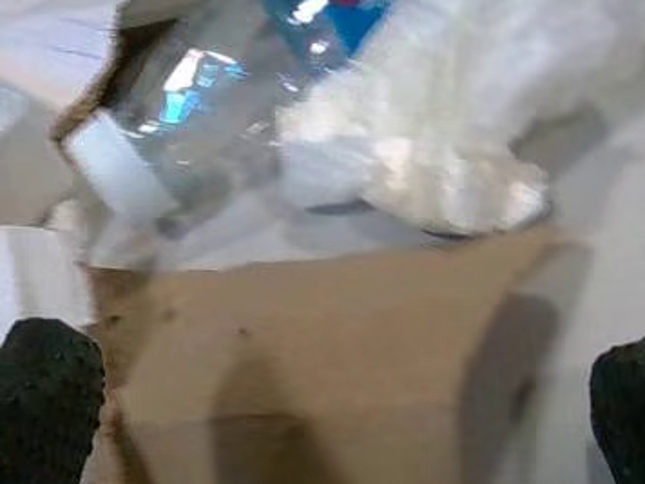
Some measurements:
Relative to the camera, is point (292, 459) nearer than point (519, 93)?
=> yes
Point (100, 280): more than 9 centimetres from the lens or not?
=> yes
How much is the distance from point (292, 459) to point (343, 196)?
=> 5.5 centimetres
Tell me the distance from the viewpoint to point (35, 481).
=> 7.5 centimetres
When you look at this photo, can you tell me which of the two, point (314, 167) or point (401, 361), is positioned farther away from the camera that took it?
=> point (314, 167)
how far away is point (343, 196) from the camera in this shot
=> 14.5 centimetres
